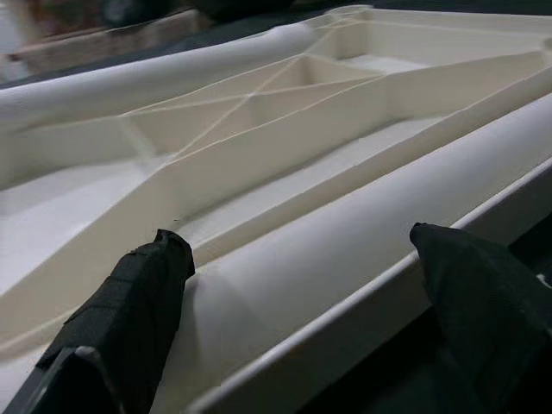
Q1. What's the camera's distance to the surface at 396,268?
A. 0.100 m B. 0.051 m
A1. A

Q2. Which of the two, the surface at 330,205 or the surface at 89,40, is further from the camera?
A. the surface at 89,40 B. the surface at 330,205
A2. A

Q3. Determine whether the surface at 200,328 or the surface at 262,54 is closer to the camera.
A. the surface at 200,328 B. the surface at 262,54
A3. A

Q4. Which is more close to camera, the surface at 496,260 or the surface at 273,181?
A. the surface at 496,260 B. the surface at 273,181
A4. A

